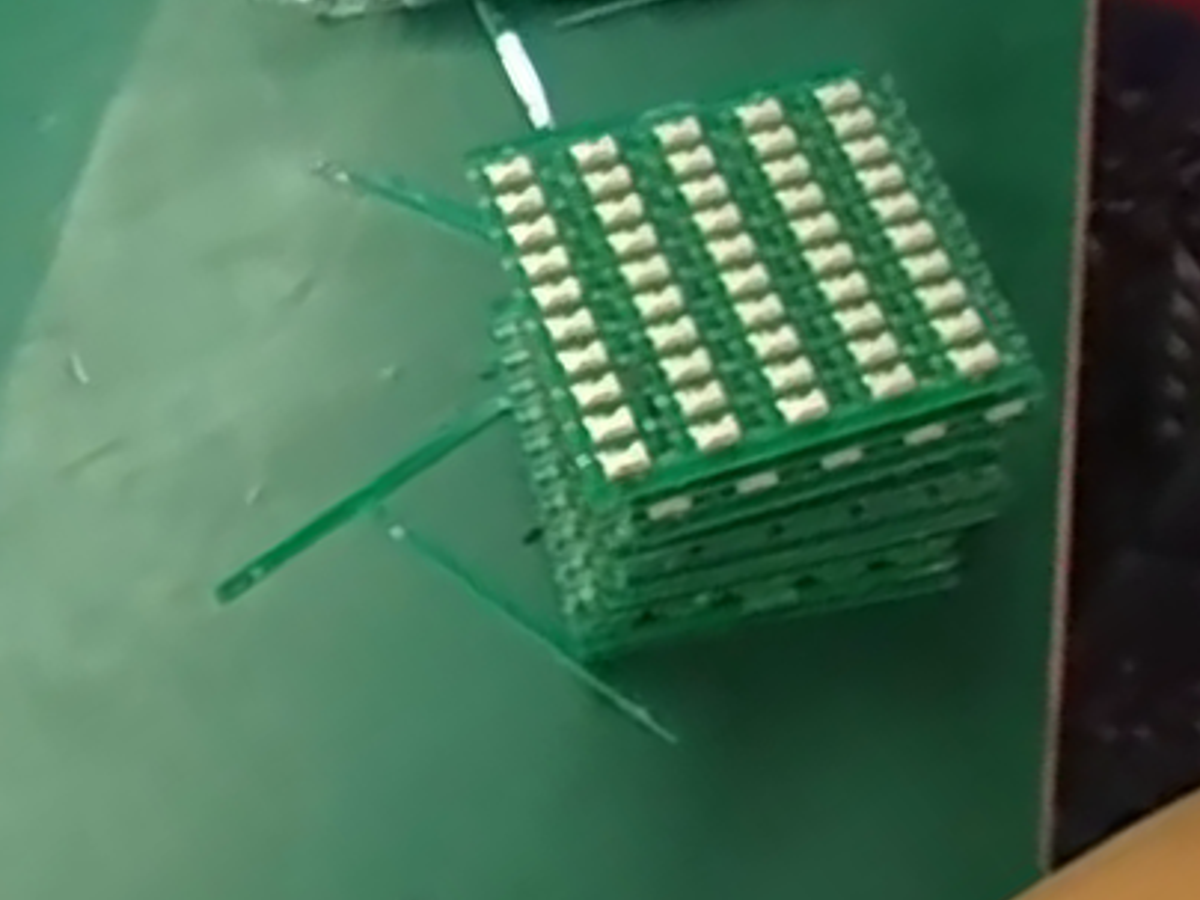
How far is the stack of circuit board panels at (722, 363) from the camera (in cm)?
39.7
